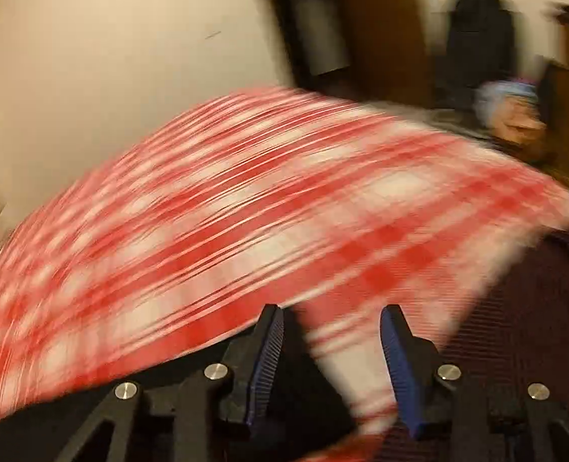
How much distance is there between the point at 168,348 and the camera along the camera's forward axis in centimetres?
27.5

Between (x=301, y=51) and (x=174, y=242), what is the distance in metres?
3.961

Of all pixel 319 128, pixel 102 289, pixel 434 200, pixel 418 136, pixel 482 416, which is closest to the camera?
pixel 482 416

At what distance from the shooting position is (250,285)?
0.309 metres

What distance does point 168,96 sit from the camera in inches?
79.06

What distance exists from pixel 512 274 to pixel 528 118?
1.371m

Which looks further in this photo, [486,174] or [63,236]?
[63,236]

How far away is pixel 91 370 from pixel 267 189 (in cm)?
34.9

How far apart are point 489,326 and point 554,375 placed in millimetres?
66

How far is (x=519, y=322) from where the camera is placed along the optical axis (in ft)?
0.566

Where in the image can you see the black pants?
(49,420)

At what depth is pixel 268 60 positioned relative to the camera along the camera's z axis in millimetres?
2206

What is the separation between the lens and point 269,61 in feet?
7.265

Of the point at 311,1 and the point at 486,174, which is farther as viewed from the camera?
the point at 311,1

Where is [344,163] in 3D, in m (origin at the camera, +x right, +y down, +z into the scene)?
(0.088, -0.101, 0.450)

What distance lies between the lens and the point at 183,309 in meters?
0.312

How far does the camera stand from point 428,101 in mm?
2111

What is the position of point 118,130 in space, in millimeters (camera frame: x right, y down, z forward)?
(-1222, -712, 1920)
